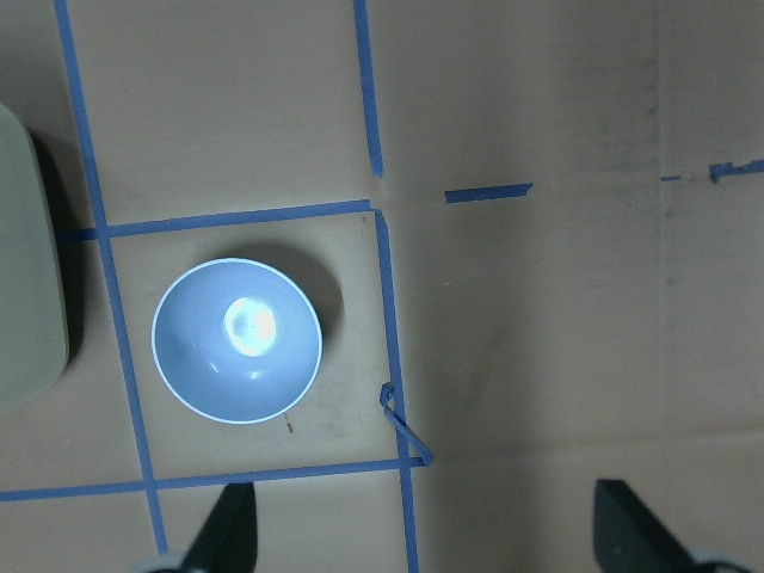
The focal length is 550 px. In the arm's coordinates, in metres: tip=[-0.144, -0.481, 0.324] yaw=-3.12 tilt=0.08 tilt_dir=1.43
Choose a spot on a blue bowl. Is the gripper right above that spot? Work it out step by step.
Blue bowl: at (234, 328)
Spot straight below the gripper: (403, 286)
Error right in the picture ≈ -0.151 m
Error up in the picture ≈ -0.037 m
Picture right, in the arm's axes = (cos(yaw), sin(yaw)) = (cos(-3.12), sin(-3.12)) = (-1.000, -0.022)
Picture up, in the arm's axes = (-sin(yaw), cos(yaw)) = (0.022, -1.000)
Move = error right × picture right + error up × picture up = -0.151 × (-1.000, -0.022) + (-0.037) × (0.022, -1.000) = (0.150, 0.040) m
Goal = tip + move = (-0.144, -0.481) + (0.150, 0.040) = (0.006, -0.441) m
Length of the move = √(0.150² + 0.040²) = 0.155 m
Lined up (within 0.02 m)? 0.155 ≥ 0.02, so no
